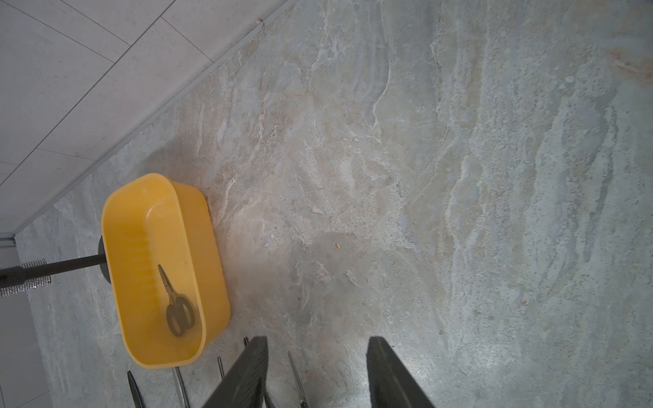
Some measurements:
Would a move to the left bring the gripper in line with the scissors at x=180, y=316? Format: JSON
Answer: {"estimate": true}
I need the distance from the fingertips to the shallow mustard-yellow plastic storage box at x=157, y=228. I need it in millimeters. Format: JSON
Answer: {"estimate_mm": 421}
